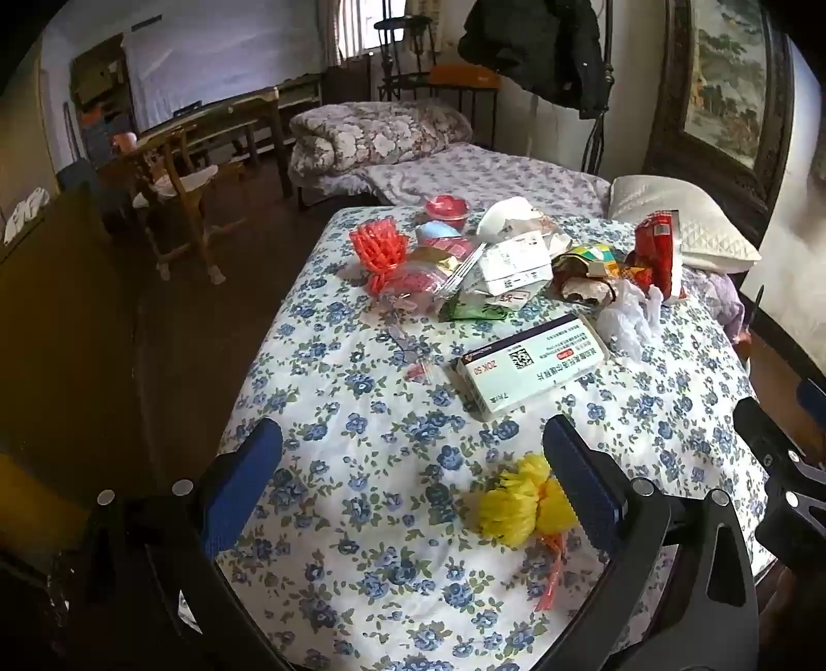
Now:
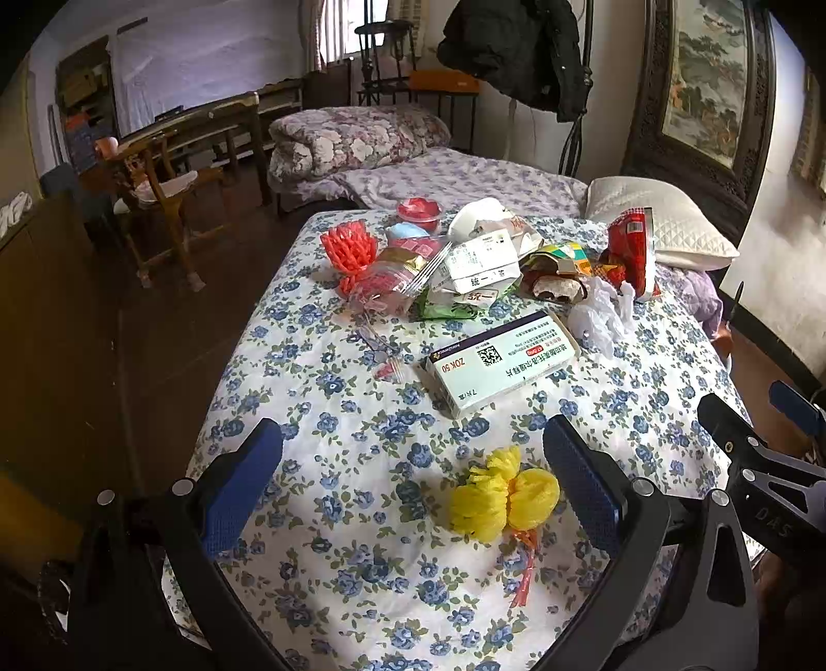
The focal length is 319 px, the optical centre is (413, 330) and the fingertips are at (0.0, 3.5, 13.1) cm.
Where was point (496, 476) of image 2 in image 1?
[527, 481]
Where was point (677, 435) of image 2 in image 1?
[699, 442]
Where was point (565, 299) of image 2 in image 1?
[593, 301]
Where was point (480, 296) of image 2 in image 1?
[512, 298]
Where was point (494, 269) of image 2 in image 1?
[527, 271]
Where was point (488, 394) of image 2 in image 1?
[519, 397]
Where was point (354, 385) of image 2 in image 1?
[384, 385]
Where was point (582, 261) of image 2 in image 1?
[610, 263]
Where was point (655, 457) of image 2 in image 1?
[678, 463]
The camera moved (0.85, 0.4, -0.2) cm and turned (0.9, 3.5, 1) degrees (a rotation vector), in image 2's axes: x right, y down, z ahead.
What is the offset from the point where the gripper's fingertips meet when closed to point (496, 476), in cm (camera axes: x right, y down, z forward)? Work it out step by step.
In image 1: (527, 481)
Lens distortion: too large to triangulate
Depth by eye ≈ 14.3 cm
Right of the camera ≈ 4.1 cm
Down from the camera ≈ 7.3 cm
Offset = (right, down, depth) − fingertips = (4.1, 7.3, 14.3) − (0.0, 3.5, 13.1) = (4.1, 3.8, 1.2) cm
If I closed now, would that point be between the fingertips? no
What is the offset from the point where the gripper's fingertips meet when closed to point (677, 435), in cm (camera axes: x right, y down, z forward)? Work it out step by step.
In image 1: (699, 442)
Lens distortion: too large to triangulate
Depth by eye ≈ 17.5 cm
Right of the camera ≈ 20.6 cm
Down from the camera ≈ 8.2 cm
Offset = (right, down, depth) − fingertips = (20.6, 8.2, 17.5) − (0.0, 3.5, 13.1) = (20.6, 4.7, 4.4) cm
If I closed now, would that point be between the fingertips? no
